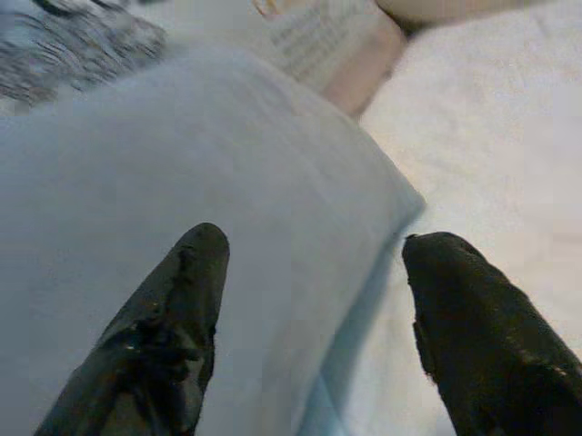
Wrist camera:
Operator: How much is the distance from the point at (156, 25) to the point at (269, 70)? (in centimeters)
Robot: around 15 centimeters
Operator: So how far is the point at (32, 134) from the point at (171, 421)? (in centimeters)
Robot: around 17 centimeters
Operator: Can you tell me which is farther away, the point at (269, 70) or the point at (156, 25)?
Robot: the point at (156, 25)
Operator: From where this photo was taken, how far away is the point at (32, 134)? (in centimeters)
Robot: around 17 centimeters
Operator: What is the depth value of the point at (486, 208)? (in centimeters)
Robot: around 31 centimeters
